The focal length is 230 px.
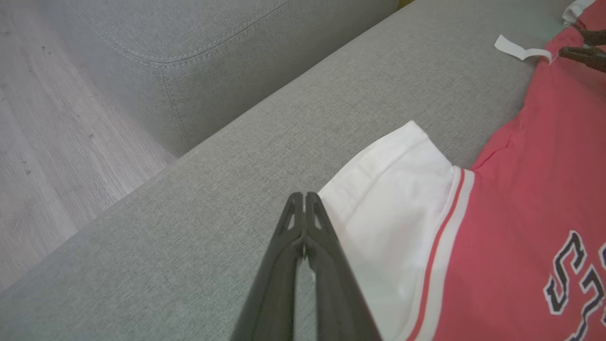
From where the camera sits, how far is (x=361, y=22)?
36.2 centimetres

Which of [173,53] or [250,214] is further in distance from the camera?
[173,53]

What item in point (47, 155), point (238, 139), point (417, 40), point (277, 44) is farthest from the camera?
point (47, 155)

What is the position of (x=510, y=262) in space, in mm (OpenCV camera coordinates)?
(132, 53, 141)

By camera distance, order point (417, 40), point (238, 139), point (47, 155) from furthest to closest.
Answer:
point (47, 155) → point (417, 40) → point (238, 139)

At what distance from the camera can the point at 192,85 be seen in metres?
0.279

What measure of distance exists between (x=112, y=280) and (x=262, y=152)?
0.474ft

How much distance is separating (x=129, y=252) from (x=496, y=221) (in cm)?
26.5

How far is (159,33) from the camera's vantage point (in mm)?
254

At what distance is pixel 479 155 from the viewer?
0.192 metres

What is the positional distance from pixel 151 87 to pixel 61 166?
492 mm

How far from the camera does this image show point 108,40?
0.833 ft

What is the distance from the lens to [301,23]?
1.074 feet

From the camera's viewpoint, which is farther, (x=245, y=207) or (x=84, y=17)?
(x=84, y=17)

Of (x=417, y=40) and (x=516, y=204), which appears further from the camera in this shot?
(x=417, y=40)

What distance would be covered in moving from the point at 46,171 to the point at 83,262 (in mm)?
584

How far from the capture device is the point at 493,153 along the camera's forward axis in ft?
0.600

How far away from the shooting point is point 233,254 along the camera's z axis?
16.5 centimetres

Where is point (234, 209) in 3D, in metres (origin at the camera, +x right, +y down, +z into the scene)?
(-0.052, 0.022, 0.177)

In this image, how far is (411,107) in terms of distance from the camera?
21.5 cm

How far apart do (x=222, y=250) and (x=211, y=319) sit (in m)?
0.044

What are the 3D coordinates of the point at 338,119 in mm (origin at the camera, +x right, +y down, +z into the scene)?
(32, -55, 209)

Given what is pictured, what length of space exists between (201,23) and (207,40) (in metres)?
0.019
